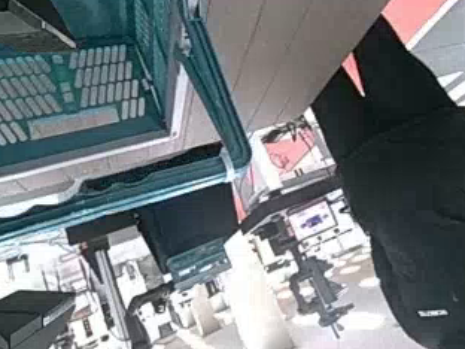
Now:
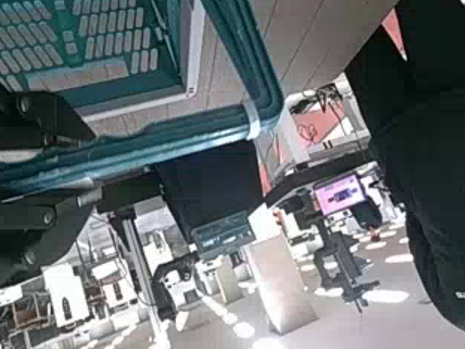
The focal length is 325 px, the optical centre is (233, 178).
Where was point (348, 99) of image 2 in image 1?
[316, 129]
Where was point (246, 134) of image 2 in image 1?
[223, 179]
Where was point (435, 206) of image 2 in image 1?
[396, 229]
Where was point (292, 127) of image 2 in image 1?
[265, 156]
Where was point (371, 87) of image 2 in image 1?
[335, 121]
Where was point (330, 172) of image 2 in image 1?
[301, 198]
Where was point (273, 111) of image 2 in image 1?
[244, 161]
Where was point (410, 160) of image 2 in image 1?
[372, 187]
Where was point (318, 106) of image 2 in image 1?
[288, 136]
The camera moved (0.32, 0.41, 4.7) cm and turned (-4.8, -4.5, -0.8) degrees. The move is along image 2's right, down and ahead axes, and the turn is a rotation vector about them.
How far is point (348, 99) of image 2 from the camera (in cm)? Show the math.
Same point in image 1: (316, 129)
Lens distortion: small
With the camera's turn undone = (316, 129) rotated by (4.8, 4.5, 0.8) degrees = (346, 101)
Parallax in x = 346 - 348 = -2 px, too small to triangulate
Depth: about 259.6 cm
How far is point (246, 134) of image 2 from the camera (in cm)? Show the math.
Same point in image 1: (223, 179)
Lens distortion: small
With the camera's turn undone = (223, 179) rotated by (4.8, 4.5, 0.8) degrees = (249, 152)
Parallax in y = 152 - 134 = 18 px
Pixels from centre = 152 - 178 = -26 px
Depth = (focal length * move down - pixels from centre * move ahead) / parallax = (325 * 0.41 - (-26) * 4.7) / 18 = (133.25 - (-122.2)) / 18 = 255.45 / 18 = 14.2 cm
